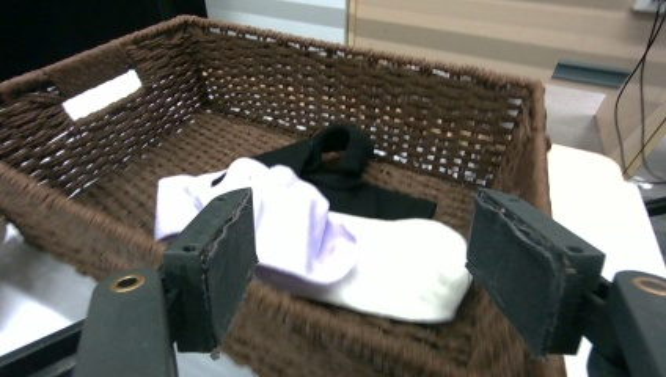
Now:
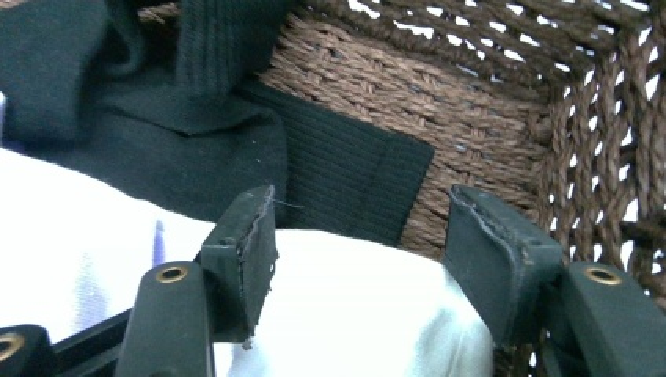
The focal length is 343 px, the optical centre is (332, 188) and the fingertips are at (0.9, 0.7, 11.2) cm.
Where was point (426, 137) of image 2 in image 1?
[433, 201]
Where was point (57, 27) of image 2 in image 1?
[293, 153]
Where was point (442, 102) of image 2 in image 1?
[439, 191]
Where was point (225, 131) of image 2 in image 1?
[350, 189]
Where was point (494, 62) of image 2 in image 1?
[461, 177]
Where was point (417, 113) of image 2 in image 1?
[428, 194]
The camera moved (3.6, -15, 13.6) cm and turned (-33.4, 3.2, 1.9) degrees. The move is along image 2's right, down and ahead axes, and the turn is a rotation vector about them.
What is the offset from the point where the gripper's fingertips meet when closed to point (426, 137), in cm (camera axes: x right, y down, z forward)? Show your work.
Same point in image 1: (433, 201)
Lens distortion: small
With the camera's turn undone = (433, 201) rotated by (33.4, -3.2, -1.9) degrees = (424, -22)
Shift in y = -22 − 137 = -159 px
Pixels from centre = -22 − 188 = -210 px
Depth = (focal length × move down − pixels from centre × move ahead) ÷ shift = (343 × (-15) − (-210) × 13.6) ÷ (-159) = (-5145 − (-2856)) ÷ (-159) = -2289 ÷ (-159) = 14.4 cm
Right of the camera = (x − centre x) × depth ÷ focal length = (426 − 332) × 14.4 ÷ 343 = 3.9 cm
Down from the camera = (y − centre y) × depth ÷ focal length = (137 − 188) × 14.4 ÷ 343 = -2.1 cm
Offset = (right, down, depth) − fingertips = (3.9, -2.1, 14.4) − (0.9, 0.7, 11.2) = (3.0, -2.8, 3.2) cm
Between the fingers? no
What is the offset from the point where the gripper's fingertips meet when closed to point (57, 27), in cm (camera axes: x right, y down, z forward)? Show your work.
Same point in image 1: (293, 153)
Lens distortion: small
With the camera's turn undone = (293, 153) rotated by (33.4, -3.2, -1.9) degrees = (253, -91)
Shift in x = 253 − 57 = 196 px
Pixels from centre = 253 − 332 = -79 px
Depth = (focal length × move right − pixels from centre × move ahead) ÷ shift = (343 × 3.6 − (-79) × 13.6) ÷ 196 = (1234.8 − (-1074.4)) ÷ 196 = 2309.2 ÷ 196 = 11.8 cm
Right of the camera = (x − centre x) × depth ÷ focal length = (57 − 332) × 11.8 ÷ 343 = -9.5 cm
Down from the camera = (y − centre y) × depth ÷ focal length = (27 − 188) × 11.8 ÷ 343 = -5.5 cm
Offset = (right, down, depth) − fingertips = (-9.5, -5.5, 11.8) − (0.9, 0.7, 11.2) = (-10.4, -6.2, 0.6) cm
Between the fingers? no
